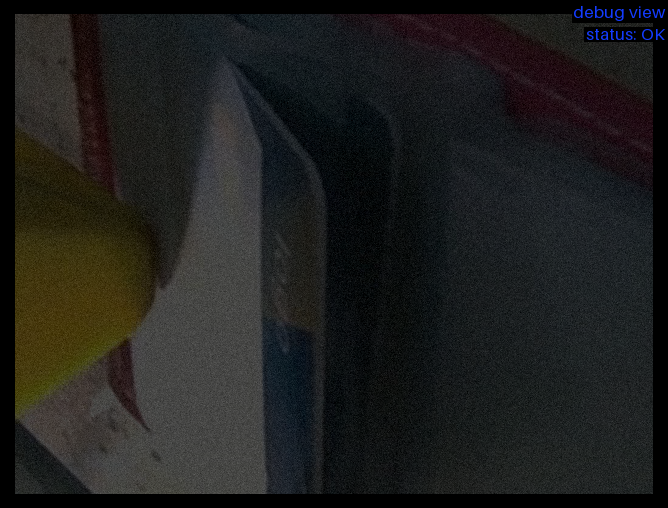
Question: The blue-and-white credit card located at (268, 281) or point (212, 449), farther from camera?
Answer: Point (212, 449)

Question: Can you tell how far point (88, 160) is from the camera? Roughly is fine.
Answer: 0.15 m

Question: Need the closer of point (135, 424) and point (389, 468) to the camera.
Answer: Point (389, 468)

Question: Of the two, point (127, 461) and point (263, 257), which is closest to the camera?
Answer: Point (263, 257)

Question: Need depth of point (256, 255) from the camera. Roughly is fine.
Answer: 0.12 m

